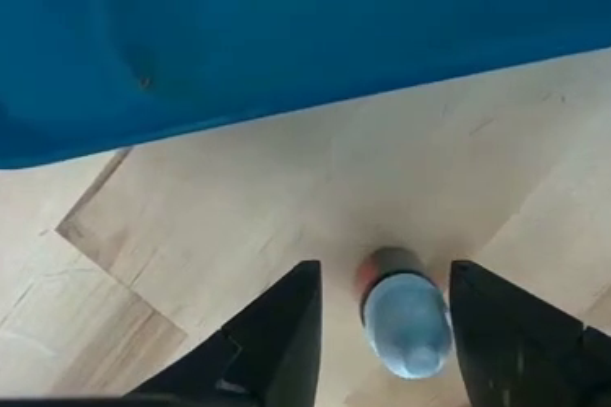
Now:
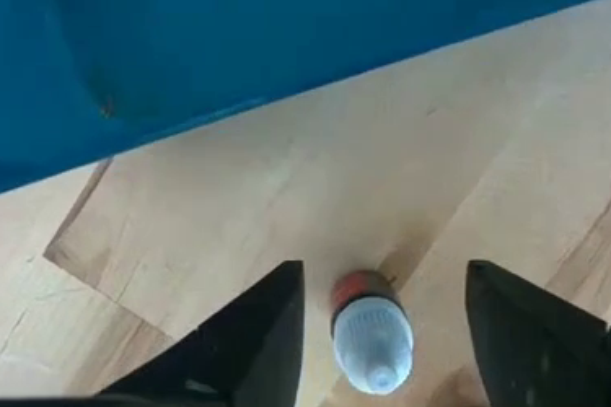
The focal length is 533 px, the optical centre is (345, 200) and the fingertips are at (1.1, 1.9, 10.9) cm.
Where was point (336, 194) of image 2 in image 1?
[371, 200]
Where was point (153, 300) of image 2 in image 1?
[168, 289]
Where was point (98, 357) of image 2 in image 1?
[103, 342]
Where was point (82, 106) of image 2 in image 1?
[114, 79]
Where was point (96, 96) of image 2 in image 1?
[133, 73]
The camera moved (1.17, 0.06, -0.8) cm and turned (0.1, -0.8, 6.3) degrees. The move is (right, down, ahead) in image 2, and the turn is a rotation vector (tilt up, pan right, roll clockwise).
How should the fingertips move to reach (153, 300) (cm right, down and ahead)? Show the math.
In image 1: (168, 289)
Lens distortion: small
With the camera's turn undone = (168, 289) rotated by (-0.1, 0.8, -6.3) degrees = (187, 308)
Shift in x = 187 - 153 = 34 px
Pixels from centre = 187 - 345 = -158 px
Depth = (focal length × move right - pixels from centre × move ahead) / shift = (533 × 1.17 - (-158) × (-0.8)) / 34 = (623.61 - 126.4) / 34 = 497.21 / 34 = 14.6 cm
Right of the camera = (x - centre x) × depth / focal length = (153 - 345) × 14.6 / 533 = -5.3 cm
Down from the camera = (y - centre y) × depth / focal length = (300 - 200) × 14.6 / 533 = 2.7 cm
Offset = (right, down, depth) - fingertips = (-5.3, 2.7, 14.6) - (1.1, 1.9, 10.9) = (-6.4, 0.8, 3.7) cm
Is that point where the fingertips would close? no
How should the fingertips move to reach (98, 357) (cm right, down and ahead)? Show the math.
In image 1: (103, 342)
Lens distortion: small
With the camera's turn undone = (103, 342) rotated by (-0.1, 0.8, -6.3) degrees = (129, 367)
Shift in x = 129 - 98 = 31 px
Pixels from centre = 129 - 345 = -216 px
Depth = (focal length × move right - pixels from centre × move ahead) / shift = (533 × 1.17 - (-216) × (-0.8)) / 31 = (623.61 - 172.8) / 31 = 450.81 / 31 = 14.5 cm
Right of the camera = (x - centre x) × depth / focal length = (98 - 345) × 14.5 / 533 = -6.7 cm
Down from the camera = (y - centre y) × depth / focal length = (357 - 200) × 14.5 / 533 = 4.3 cm
Offset = (right, down, depth) - fingertips = (-6.7, 4.3, 14.5) - (1.1, 1.9, 10.9) = (-7.8, 2.4, 3.6) cm
Is that point where the fingertips would close? no
